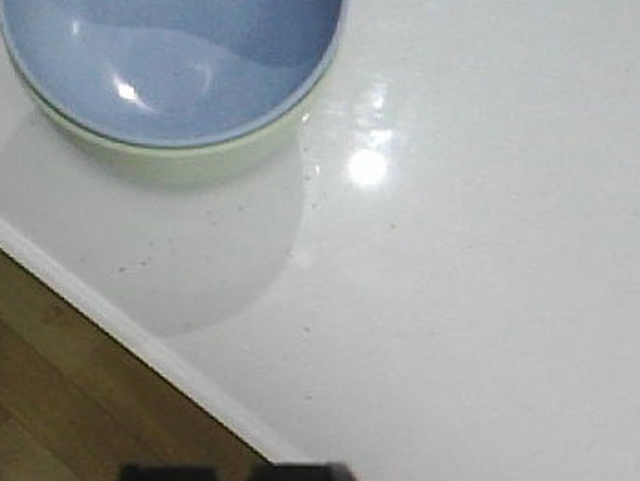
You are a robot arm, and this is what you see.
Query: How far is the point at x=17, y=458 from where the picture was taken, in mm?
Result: About 1066 mm.
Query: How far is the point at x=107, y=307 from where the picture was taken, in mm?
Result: About 364 mm.
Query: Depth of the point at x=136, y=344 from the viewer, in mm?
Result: About 358 mm.
